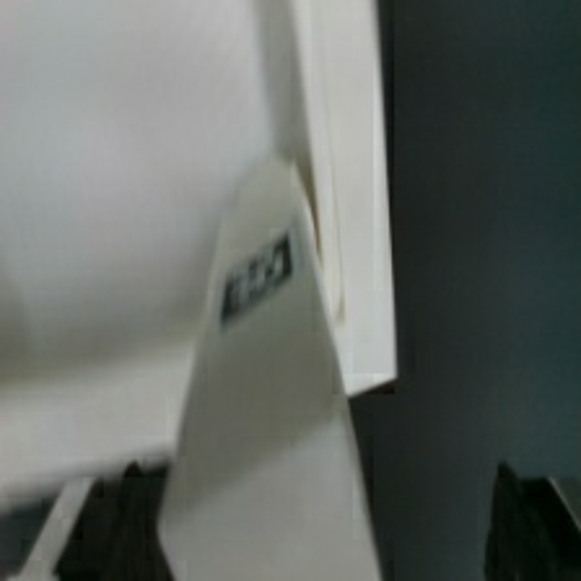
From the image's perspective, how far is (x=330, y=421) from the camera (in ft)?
0.224

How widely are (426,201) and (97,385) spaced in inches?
6.26

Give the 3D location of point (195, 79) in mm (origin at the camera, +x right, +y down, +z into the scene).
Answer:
(-42, -50, 175)

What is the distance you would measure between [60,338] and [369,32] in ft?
0.514

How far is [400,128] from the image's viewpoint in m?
0.188

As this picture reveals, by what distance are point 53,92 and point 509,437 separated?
0.243 metres

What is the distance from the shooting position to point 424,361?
0.212 metres

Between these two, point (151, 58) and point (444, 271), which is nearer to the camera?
point (151, 58)

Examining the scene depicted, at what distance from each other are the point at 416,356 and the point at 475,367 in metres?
0.033

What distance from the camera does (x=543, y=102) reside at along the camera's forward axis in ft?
0.631

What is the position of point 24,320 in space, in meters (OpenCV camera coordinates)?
(-0.124, 0.009, 0.188)

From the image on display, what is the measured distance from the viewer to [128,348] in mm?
195

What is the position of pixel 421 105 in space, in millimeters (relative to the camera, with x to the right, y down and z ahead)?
(58, -46, 187)

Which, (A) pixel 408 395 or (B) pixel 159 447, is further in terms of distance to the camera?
(A) pixel 408 395

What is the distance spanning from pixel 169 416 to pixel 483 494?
172 millimetres

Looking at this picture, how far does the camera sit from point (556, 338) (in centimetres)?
21.6

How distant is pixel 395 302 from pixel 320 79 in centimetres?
8.0

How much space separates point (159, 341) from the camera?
195 millimetres

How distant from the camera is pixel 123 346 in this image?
0.637 ft

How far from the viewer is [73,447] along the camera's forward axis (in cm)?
18.4

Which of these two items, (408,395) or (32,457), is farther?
(408,395)
